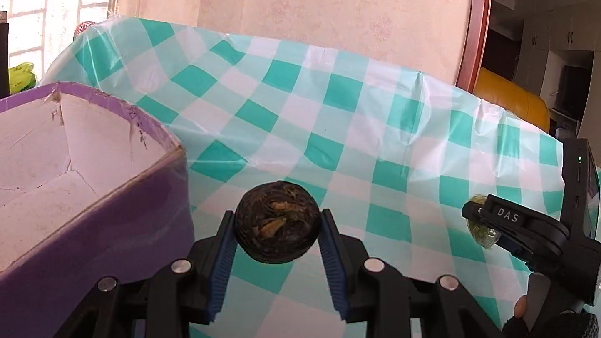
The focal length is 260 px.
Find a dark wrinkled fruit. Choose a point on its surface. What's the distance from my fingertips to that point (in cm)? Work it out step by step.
Where the fingertips would meet: at (278, 222), depth ≈ 13.1 cm
Dark wrinkled fruit: at (276, 219), depth ≈ 10.9 cm
Forward = object depth - fingertip depth = 10.9 - 13.1 = -2.2 cm
Right of the fingertips ≈ -0.1 cm
Down from the fingertips ≈ -0.7 cm
Distance = √(forward² + right² + down²) = √((-2.2)² + (-0.1)² + (-0.7)²) = 2.3 cm
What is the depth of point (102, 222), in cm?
7.3
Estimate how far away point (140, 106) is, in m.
0.29
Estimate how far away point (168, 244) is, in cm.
11.5
